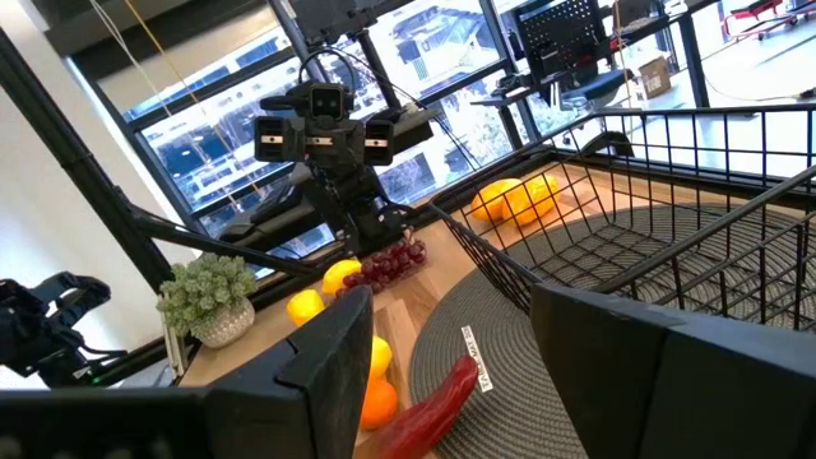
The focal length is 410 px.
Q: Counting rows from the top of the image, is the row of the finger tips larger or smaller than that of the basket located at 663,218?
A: The row number is larger for the finger tips.
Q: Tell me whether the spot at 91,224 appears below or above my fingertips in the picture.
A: In the picture, the spot at 91,224 is above the fingertips.
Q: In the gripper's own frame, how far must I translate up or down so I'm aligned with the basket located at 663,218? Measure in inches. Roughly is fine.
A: Shift 4 inches down.
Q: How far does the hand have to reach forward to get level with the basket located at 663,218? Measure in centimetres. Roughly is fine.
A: About 33 centimetres.
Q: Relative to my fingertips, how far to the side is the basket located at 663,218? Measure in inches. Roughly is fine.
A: Best guess: 10 inches to the right.
